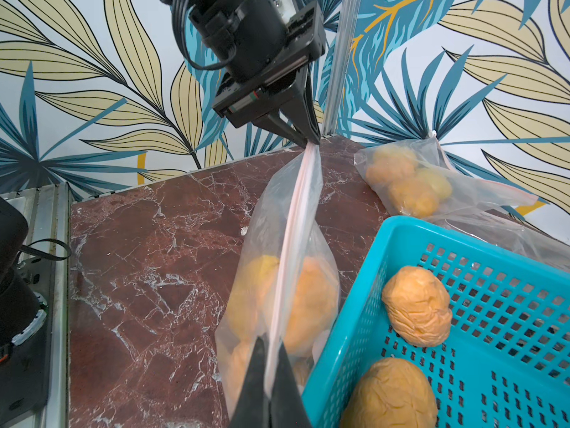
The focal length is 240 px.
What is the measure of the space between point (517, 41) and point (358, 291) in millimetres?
545

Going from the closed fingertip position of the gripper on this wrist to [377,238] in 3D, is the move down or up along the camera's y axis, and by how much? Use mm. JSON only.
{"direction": "up", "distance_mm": 26}

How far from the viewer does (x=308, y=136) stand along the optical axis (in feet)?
0.781

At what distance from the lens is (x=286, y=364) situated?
0.255 ft

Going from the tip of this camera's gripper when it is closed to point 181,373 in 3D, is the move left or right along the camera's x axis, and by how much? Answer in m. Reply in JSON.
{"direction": "left", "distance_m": 0.099}

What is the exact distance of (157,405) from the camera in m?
0.217

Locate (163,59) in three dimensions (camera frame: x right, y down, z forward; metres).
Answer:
(-0.243, -0.287, 0.457)

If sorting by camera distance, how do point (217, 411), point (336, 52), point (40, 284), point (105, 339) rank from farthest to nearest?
point (336, 52), point (40, 284), point (105, 339), point (217, 411)

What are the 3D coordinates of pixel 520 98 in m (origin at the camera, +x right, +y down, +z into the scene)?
(0.426, -0.196, 0.469)

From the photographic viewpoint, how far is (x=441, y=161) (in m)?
0.547

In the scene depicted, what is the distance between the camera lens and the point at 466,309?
28.1cm

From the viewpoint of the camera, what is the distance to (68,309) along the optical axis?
0.900 feet

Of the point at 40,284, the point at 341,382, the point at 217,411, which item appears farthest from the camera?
the point at 40,284

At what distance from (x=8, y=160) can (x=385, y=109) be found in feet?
2.743

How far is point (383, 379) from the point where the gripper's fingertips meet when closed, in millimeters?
156

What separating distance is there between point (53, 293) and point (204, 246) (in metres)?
0.192

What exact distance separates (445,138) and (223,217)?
20.81 inches

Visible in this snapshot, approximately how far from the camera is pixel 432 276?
0.256 metres

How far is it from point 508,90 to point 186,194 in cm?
64.0

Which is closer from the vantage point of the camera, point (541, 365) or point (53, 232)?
point (541, 365)

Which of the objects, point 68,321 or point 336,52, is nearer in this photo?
point 68,321

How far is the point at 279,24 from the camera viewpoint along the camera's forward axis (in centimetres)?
17.8

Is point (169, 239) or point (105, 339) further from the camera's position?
point (169, 239)

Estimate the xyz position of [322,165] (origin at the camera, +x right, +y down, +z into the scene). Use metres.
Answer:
(0.091, -0.114, 0.605)

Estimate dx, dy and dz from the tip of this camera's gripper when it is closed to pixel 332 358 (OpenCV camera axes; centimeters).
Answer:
(3.8, 4.0, 6.8)

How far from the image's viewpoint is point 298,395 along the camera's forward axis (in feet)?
0.219

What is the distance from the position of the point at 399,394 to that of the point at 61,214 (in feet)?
1.759
